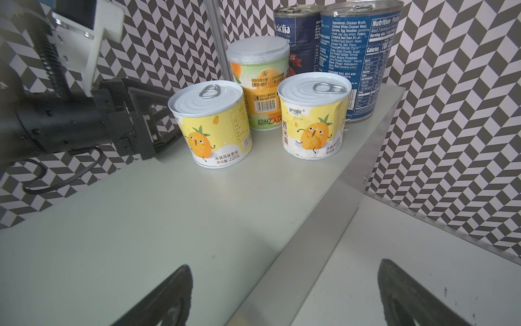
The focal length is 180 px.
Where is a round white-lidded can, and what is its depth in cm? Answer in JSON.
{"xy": [207, 106], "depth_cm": 18.0}
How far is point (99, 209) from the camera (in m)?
0.179
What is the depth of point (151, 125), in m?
0.201
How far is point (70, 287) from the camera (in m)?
0.133
